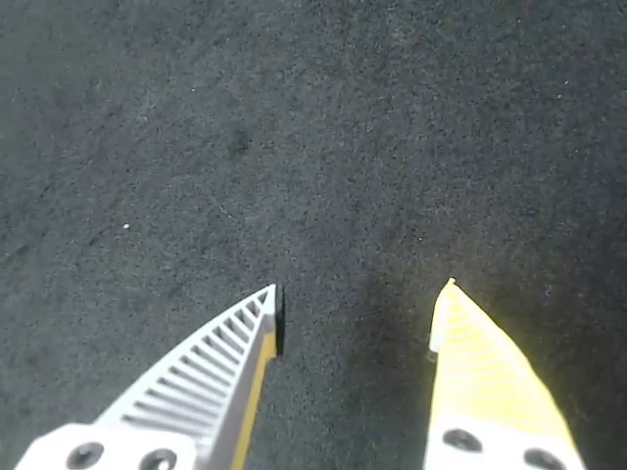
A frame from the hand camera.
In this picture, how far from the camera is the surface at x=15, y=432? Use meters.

0.164m

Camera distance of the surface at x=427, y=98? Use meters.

0.173m

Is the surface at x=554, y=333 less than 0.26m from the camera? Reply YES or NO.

YES

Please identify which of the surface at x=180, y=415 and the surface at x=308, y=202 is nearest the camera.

the surface at x=180, y=415

